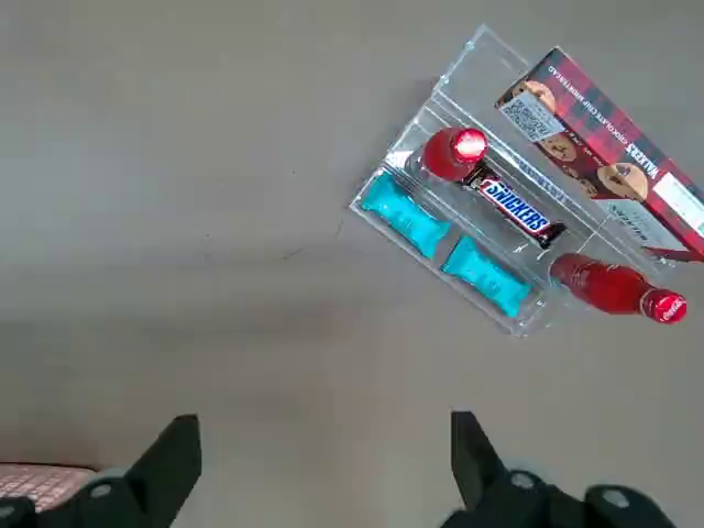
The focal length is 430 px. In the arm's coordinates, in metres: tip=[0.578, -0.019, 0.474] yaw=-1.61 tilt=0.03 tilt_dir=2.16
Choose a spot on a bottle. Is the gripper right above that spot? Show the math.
Bottle: at (614, 288)
Where the gripper would land: (356, 260)
Error right in the picture ≈ 0.257 m
Error up in the picture ≈ -0.006 m
Picture right, in the arm's axes = (cos(yaw), sin(yaw)) = (cos(-1.61), sin(-1.61)) = (-0.039, -0.999)
Picture up, in the arm's axes = (-sin(yaw), cos(yaw)) = (0.999, -0.039)
Move = error right × picture right + error up × picture up = 0.257 × (-0.039, -0.999) + (-0.006) × (0.999, -0.039) = (-0.016, -0.257) m
Goal = tip + move = (0.578, -0.019) + (-0.016, -0.257) = (0.562, -0.276) m
Length of the move = √((-0.016)² + (-0.257)²) = 0.257 m
Lined up (within 0.02 m)? 0.257 ≥ 0.02, so no
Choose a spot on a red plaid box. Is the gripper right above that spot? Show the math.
Red plaid box: at (556, 105)
Where the gripper would land: (356, 260)
Error right in the picture ≈ 0.176 m
Error up in the picture ≈ 0.161 m
Picture right, in the arm's axes = (cos(yaw), sin(yaw)) = (cos(-1.61), sin(-1.61)) = (-0.039, -0.999)
Picture up, in the arm's axes = (-sin(yaw), cos(yaw)) = (0.999, -0.039)
Move = error right × picture right + error up × picture up = 0.176 × (-0.039, -0.999) + 0.161 × (0.999, -0.039) = (0.154, -0.182) m
Goal = tip + move = (0.578, -0.019) + (0.154, -0.182) = (0.732, -0.201) m
Length of the move = √(0.154² + (-0.182)²) = 0.238 m
Lined up (within 0.02 m)? 0.238 ≥ 0.02, so no
